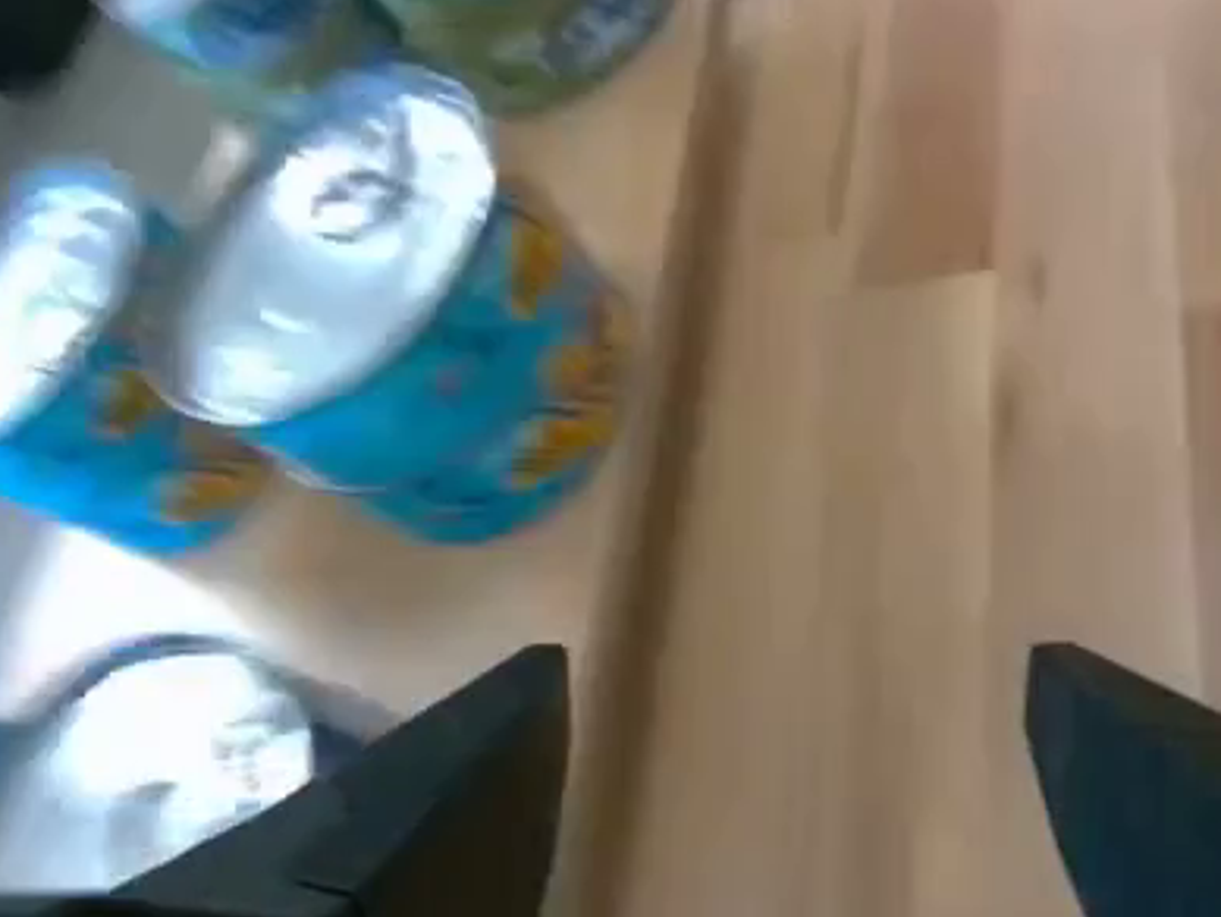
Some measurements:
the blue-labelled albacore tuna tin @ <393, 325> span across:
97mm
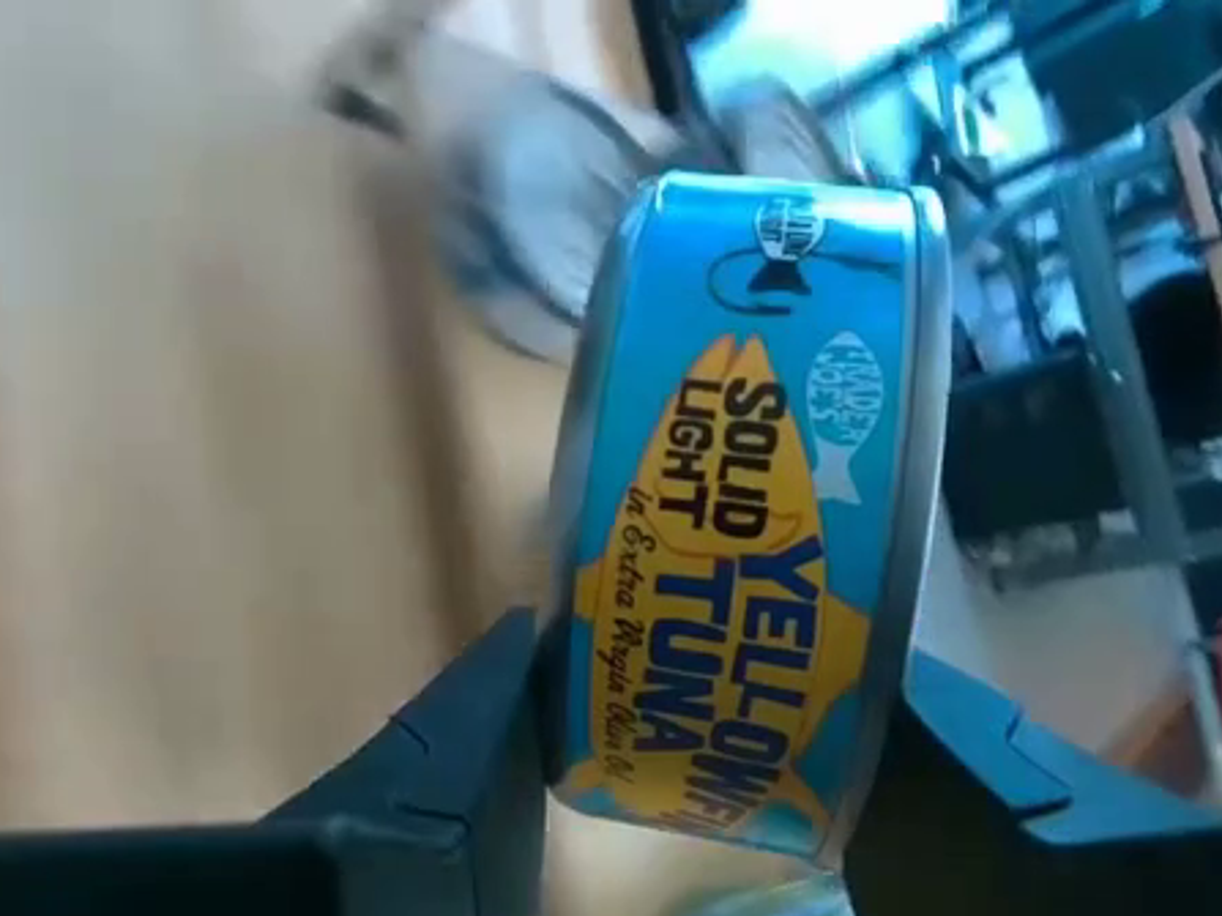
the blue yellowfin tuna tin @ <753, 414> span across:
34mm
